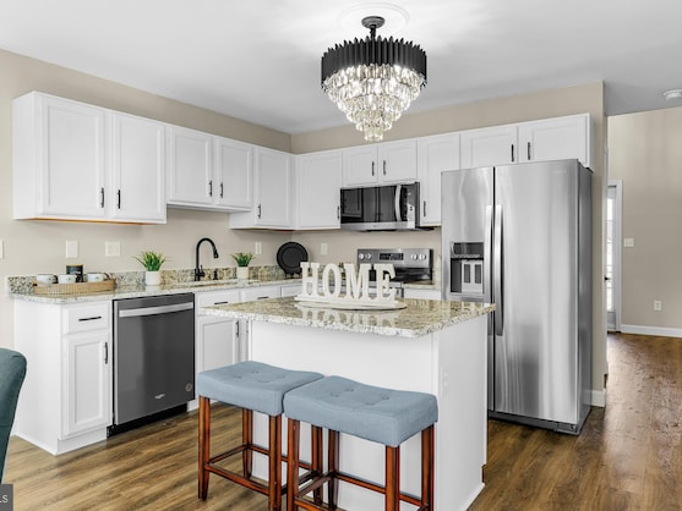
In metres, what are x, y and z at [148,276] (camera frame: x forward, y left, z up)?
(3.80, 1.47, -0.16)

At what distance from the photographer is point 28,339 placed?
3.04 m

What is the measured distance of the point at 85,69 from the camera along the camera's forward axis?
3442mm

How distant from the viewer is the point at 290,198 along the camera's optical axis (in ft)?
16.4

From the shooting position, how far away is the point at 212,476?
2590 millimetres

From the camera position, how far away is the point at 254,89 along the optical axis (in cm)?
397

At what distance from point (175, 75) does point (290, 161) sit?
5.31 feet

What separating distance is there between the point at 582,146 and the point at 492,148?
0.64m

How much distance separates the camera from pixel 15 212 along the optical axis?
312 centimetres

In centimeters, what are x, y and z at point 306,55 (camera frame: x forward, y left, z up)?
(327, 22, 130)

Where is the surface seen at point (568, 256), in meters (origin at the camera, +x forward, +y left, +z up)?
(3.25, -1.44, 0.00)

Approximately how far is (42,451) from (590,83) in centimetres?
448

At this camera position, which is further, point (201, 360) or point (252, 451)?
point (201, 360)

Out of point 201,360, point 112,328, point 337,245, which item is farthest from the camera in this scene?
point 337,245

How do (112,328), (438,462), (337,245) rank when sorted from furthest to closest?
(337,245) > (112,328) > (438,462)

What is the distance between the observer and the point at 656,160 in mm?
6789

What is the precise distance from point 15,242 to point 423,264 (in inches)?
127

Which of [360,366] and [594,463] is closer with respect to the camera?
[360,366]

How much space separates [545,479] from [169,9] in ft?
10.4

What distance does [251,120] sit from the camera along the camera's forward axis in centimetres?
487

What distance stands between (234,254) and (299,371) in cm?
257

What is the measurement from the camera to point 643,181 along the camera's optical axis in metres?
6.90

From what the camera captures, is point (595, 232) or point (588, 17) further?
point (595, 232)
